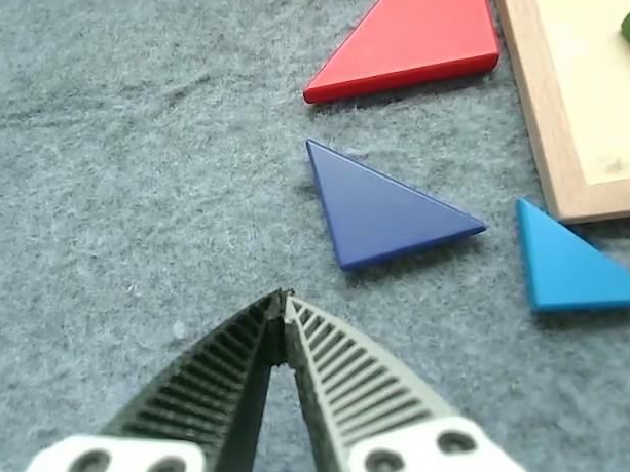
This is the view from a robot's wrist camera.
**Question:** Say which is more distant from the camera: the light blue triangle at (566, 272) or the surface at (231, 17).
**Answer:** surface at (231, 17)

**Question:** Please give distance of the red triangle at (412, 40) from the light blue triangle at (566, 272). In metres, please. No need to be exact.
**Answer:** 0.09

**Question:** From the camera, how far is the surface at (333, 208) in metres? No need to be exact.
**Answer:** 0.15

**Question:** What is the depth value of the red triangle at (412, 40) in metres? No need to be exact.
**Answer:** 0.16

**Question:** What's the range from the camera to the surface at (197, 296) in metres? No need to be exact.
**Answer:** 0.16

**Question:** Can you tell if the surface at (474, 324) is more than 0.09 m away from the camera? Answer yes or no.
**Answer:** yes

